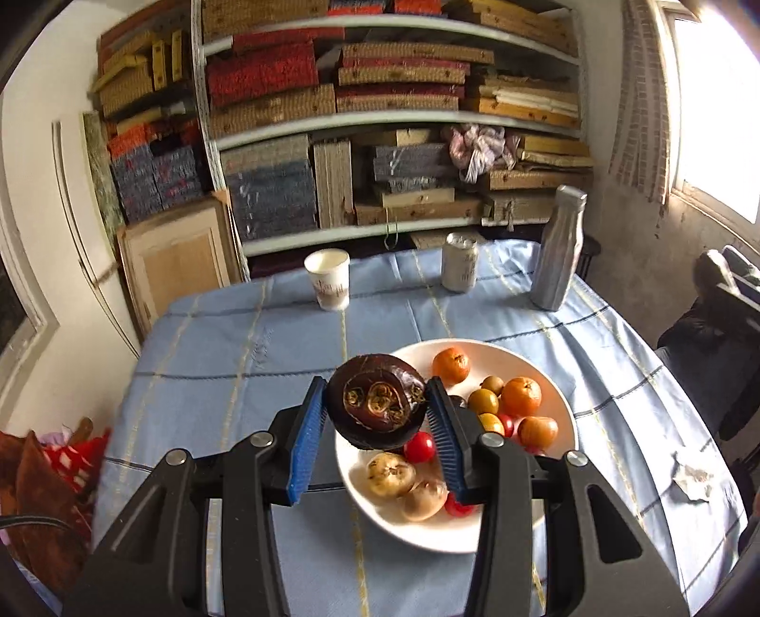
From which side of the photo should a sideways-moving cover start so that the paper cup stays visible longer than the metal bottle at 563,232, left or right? Right.
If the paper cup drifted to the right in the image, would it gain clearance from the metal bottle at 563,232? No.
